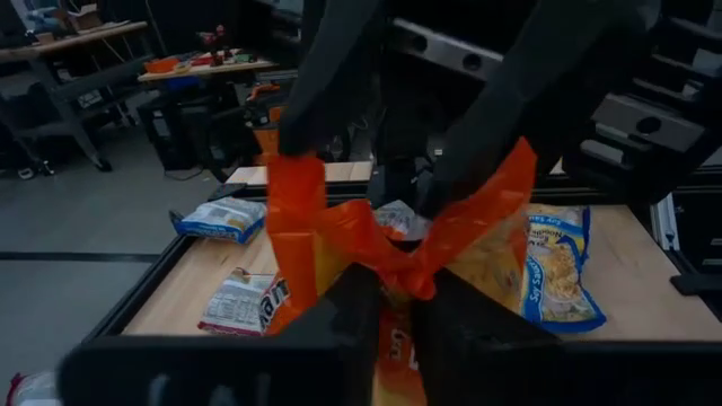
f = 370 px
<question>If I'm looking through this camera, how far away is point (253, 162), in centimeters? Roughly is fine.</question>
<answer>Depth: 261 centimeters.</answer>
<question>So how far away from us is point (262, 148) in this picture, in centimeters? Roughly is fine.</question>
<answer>Approximately 249 centimeters.</answer>
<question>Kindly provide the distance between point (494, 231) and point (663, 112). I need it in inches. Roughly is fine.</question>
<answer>3 inches</answer>
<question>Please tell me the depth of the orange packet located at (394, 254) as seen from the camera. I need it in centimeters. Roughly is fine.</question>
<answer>It's roughly 9 centimeters from the lens.</answer>
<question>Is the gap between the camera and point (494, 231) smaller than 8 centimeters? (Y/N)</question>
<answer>N</answer>
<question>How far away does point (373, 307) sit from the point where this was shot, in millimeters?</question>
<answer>Depth: 76 millimeters.</answer>
